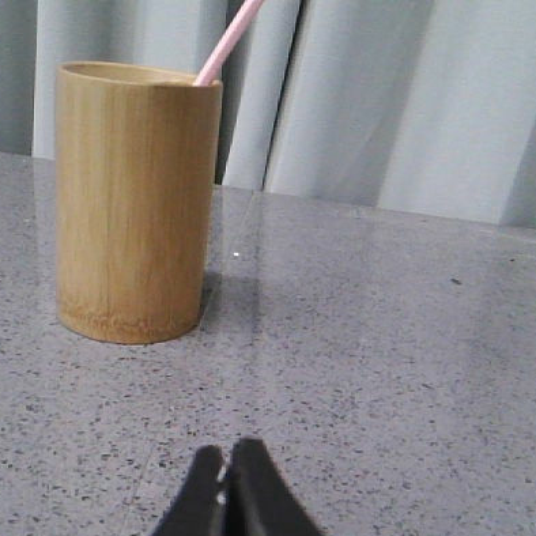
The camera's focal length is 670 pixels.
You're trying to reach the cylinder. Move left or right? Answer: Left.
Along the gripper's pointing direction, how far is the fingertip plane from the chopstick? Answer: Approx. 26.5 centimeters.
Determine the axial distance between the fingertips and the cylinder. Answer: Approx. 20.9 centimeters.
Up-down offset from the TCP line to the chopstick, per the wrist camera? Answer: Up: 7.9 centimeters.
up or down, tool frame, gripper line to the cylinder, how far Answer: Up: 0.9 centimeters.
